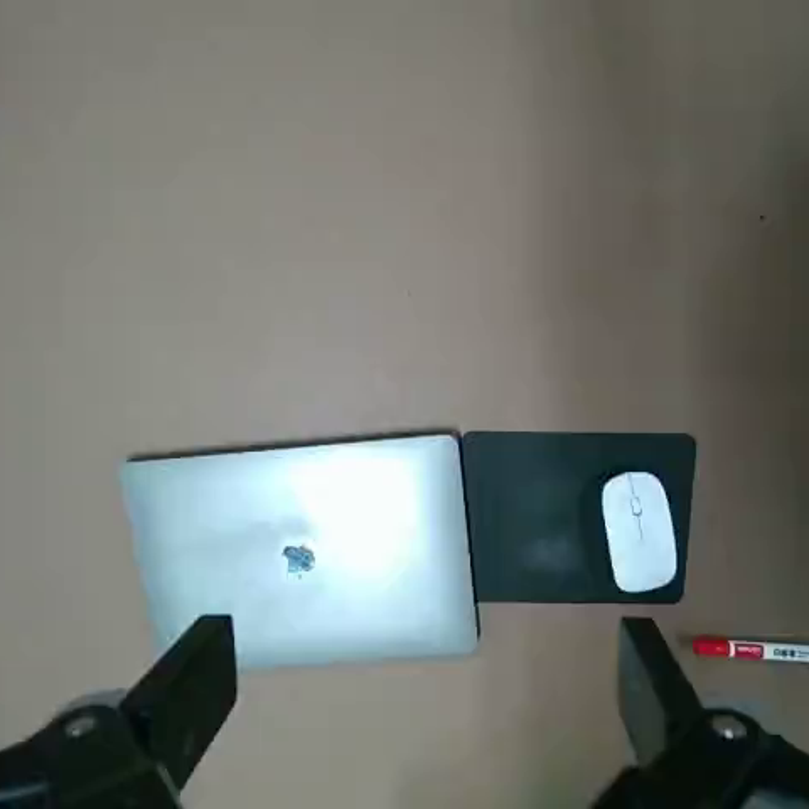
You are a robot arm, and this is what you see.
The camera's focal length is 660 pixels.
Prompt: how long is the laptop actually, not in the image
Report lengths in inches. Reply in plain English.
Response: Roughly 12.0 inches.

